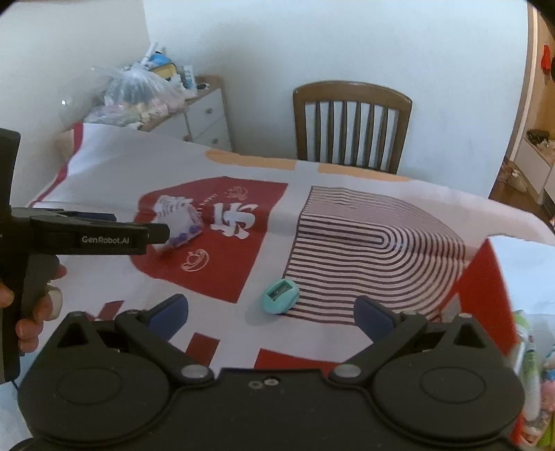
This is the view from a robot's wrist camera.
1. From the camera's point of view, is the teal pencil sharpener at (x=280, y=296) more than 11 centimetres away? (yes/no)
yes
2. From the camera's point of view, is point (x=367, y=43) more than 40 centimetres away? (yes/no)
yes
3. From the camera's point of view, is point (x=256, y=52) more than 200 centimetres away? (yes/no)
no
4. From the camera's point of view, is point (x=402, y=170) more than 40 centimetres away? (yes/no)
yes
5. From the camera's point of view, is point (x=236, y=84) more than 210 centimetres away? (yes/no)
no
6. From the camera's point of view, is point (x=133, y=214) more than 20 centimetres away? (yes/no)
yes
